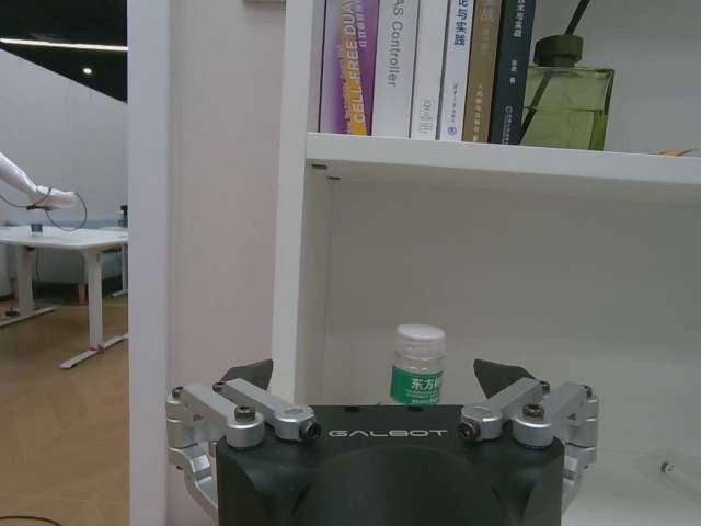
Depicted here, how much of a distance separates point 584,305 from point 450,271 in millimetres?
175

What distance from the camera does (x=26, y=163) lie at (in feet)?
11.29

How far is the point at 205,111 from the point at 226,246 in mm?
168

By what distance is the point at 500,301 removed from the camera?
1.788 ft

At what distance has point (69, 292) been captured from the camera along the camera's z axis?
3.83 m

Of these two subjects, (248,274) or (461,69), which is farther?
(248,274)

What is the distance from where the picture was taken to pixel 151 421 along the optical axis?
1.901 ft

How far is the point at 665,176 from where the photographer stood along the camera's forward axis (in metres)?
0.29

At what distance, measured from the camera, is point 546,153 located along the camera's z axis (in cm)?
28.7

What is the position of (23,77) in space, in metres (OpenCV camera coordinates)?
(-2.649, -1.549, 3.466)

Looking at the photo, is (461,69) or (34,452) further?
(34,452)

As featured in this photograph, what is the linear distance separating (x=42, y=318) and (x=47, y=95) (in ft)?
6.36

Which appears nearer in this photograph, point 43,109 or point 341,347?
point 341,347

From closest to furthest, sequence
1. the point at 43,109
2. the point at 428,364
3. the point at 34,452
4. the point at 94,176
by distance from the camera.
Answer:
the point at 428,364
the point at 34,452
the point at 43,109
the point at 94,176

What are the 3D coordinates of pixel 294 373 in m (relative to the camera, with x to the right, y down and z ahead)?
(-0.042, 0.076, 0.315)

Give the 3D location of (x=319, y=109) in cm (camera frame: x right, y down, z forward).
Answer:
(-2.6, -12.8, 34.6)

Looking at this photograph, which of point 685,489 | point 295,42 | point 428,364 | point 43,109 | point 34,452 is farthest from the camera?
point 43,109

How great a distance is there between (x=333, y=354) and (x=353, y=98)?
0.33 meters

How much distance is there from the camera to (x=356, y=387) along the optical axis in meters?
0.57

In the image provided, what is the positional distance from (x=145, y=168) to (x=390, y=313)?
0.36 meters

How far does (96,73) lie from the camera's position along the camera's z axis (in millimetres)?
4367

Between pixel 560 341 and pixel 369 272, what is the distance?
0.851 ft

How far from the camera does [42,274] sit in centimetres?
370.1
